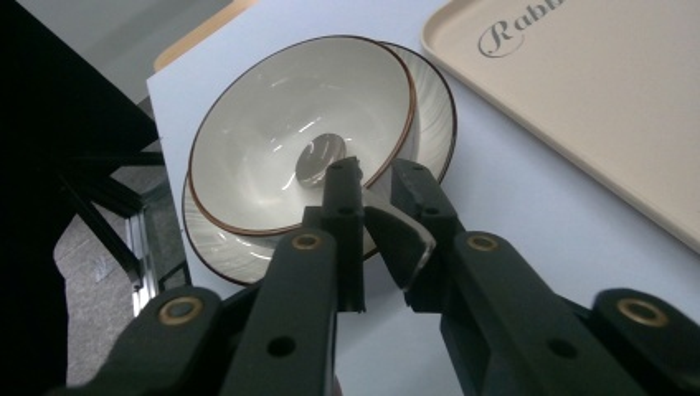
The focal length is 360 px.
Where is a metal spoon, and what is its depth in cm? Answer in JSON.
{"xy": [324, 150], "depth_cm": 20.3}
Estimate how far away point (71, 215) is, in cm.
125.3
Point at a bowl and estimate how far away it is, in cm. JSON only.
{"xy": [331, 86], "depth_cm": 20.2}
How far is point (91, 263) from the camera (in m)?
1.469
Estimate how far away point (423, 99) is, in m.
0.220
